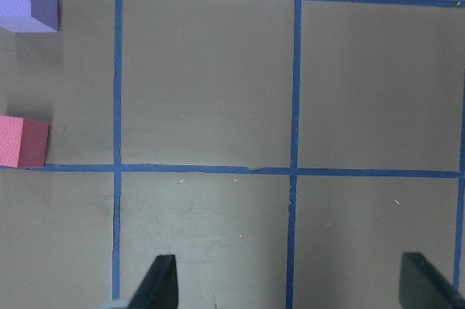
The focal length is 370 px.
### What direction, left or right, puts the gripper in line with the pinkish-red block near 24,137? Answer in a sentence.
Relative to the gripper, the pinkish-red block near 24,137 is on the left.

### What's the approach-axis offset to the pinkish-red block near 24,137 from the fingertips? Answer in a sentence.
The pinkish-red block near 24,137 lies ahead of the gripper tips, along the gripper axis, by 29.0 centimeters.

